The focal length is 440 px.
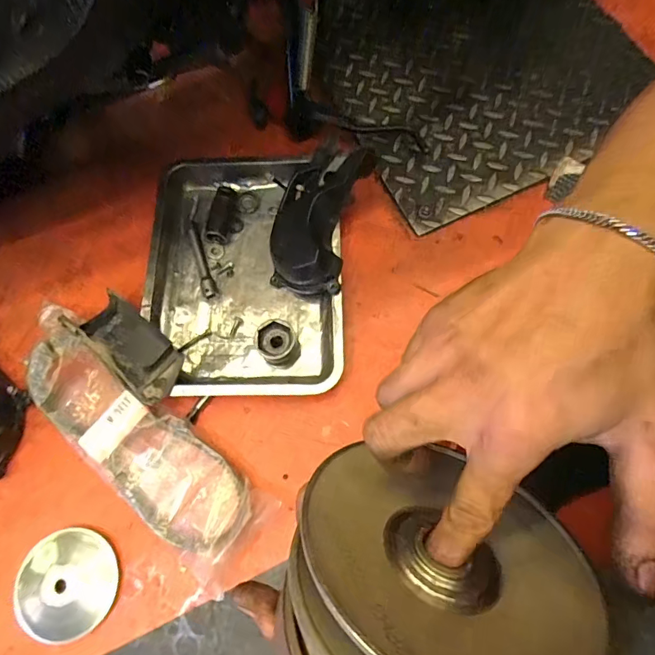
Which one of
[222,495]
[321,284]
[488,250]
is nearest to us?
[222,495]

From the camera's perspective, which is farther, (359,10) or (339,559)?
(359,10)

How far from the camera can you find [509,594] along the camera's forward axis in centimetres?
18.9

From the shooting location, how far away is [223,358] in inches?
23.06

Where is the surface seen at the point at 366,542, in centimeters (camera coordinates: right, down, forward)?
(1.8, 9.7, 19.7)

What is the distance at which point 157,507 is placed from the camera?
513mm

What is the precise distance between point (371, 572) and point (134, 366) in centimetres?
44.3

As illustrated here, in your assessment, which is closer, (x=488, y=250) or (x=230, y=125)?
(x=488, y=250)

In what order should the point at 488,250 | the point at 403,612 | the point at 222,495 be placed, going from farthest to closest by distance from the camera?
the point at 488,250
the point at 222,495
the point at 403,612

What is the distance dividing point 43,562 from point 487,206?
0.732 m

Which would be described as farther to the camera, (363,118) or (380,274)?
(363,118)

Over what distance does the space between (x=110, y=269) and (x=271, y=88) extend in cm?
36.9

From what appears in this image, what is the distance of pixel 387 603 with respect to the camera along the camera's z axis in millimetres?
171

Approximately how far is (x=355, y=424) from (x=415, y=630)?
1.267 ft

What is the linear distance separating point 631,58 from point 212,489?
35.41 inches

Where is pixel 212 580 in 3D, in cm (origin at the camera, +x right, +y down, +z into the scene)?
(-12.8, 28.0, 48.5)

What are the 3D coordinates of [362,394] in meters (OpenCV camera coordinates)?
(0.044, 0.086, 0.557)

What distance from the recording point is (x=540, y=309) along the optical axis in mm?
180

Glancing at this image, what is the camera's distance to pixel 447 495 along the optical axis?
234mm

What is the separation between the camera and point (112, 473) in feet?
1.698

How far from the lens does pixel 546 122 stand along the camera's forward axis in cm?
69.4

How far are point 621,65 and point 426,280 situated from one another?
1.645 feet

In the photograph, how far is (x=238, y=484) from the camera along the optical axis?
20.06 inches
